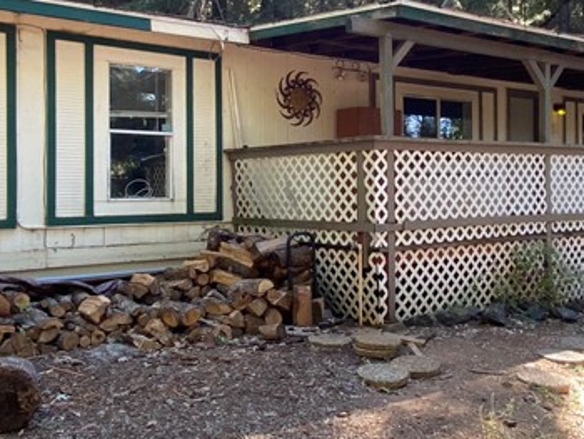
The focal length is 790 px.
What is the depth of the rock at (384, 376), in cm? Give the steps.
Endpoints: (358, 376), (410, 373)
Actual size ≈ 36.6 cm
Size in the image = √((410 − 358)² + (376 − 373)²) = 52 px
Depth = focal length × actual size / size in the image = 790 × 36.6 / 52 = 556.0 cm
